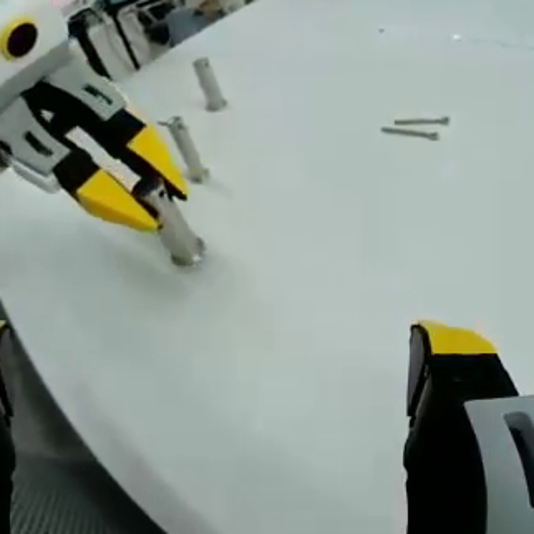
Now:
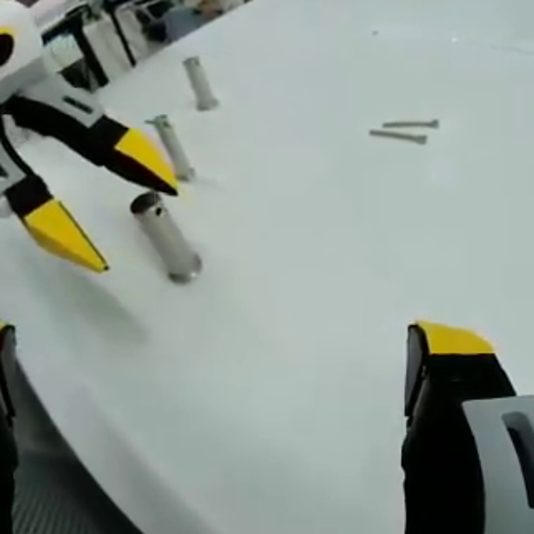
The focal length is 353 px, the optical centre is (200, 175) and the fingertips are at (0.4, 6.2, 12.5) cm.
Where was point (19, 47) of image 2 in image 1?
[42, 36]
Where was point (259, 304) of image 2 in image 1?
[270, 300]
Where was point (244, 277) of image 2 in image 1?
[255, 274]
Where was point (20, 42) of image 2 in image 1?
[44, 31]
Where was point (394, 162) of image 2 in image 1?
[401, 159]
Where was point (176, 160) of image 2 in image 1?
[189, 161]
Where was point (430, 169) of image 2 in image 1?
[437, 167]
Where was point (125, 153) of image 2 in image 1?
[138, 153]
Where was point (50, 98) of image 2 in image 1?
[72, 87]
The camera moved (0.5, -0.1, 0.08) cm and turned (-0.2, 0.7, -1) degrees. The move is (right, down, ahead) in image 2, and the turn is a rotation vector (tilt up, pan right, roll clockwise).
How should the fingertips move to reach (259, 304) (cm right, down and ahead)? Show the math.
Match in image 1: (270, 300)
Lens distortion: small
Corrected for the turn = (270, 300) rotated by (0.2, -0.7, 1) degrees = (263, 299)
Disparity in y = 299 - 304 = -5 px, too small to triangulate
Depth ~ 19.4 cm
Right of the camera ~ 3.4 cm
Down from the camera ~ 7.5 cm
Offset = (right, down, depth) - fingertips = (3.4, 7.5, 19.4) - (0.4, 6.2, 12.5) = (3.0, 1.3, 6.9) cm
Would the fingertips close on that exact spot? no
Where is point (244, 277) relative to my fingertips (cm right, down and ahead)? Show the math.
Match in image 1: (255, 274)
Lens distortion: small
Corrected for the turn = (255, 274) rotated by (0.2, -0.7, 1) degrees = (249, 273)
Disparity in x = 249 - 244 = 5 px, too small to triangulate
Depth ~ 21.3 cm
Right of the camera ~ 2.8 cm
Down from the camera ~ 6.4 cm
Offset = (right, down, depth) - fingertips = (2.8, 6.4, 21.3) - (0.4, 6.2, 12.5) = (2.4, 0.2, 8.8) cm
Would the fingertips close on that exact spot? no
